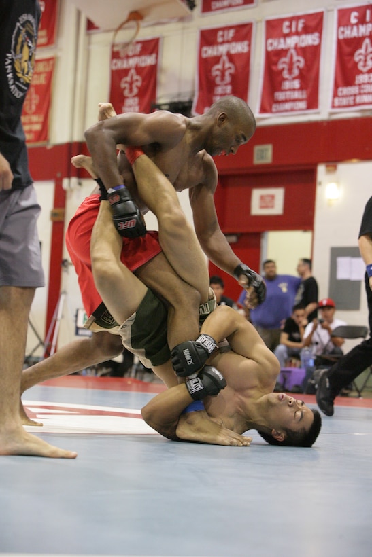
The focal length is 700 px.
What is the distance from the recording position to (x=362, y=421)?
4.37 m

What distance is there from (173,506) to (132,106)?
11.2m

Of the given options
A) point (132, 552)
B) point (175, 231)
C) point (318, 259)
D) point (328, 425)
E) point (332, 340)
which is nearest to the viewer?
point (132, 552)

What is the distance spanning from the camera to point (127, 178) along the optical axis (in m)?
2.93

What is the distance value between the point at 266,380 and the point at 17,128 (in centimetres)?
136

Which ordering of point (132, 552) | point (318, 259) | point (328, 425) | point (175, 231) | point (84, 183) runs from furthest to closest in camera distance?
point (84, 183) → point (318, 259) → point (328, 425) → point (175, 231) → point (132, 552)

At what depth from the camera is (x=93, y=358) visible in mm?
3004

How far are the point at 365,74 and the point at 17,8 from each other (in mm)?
8689

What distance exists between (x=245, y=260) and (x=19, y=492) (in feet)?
31.9

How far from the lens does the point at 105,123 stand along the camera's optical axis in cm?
277

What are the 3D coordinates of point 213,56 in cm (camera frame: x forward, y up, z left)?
(1109, 351, -43)

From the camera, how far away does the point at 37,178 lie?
42.5 ft

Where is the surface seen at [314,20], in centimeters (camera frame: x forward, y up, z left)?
(1021, 376, -187)

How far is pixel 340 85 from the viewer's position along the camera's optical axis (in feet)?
32.8

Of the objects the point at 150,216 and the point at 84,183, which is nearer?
the point at 150,216

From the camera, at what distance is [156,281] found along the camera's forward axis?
2711mm

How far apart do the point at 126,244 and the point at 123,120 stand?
0.50 metres

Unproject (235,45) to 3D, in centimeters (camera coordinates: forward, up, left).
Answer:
(1090, 362, -77)

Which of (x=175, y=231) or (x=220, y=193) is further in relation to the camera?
(x=220, y=193)

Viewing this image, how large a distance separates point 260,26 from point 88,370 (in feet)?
19.1

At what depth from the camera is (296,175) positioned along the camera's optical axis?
35.0 feet

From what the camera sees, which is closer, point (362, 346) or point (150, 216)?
point (362, 346)

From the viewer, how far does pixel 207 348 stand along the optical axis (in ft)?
8.31
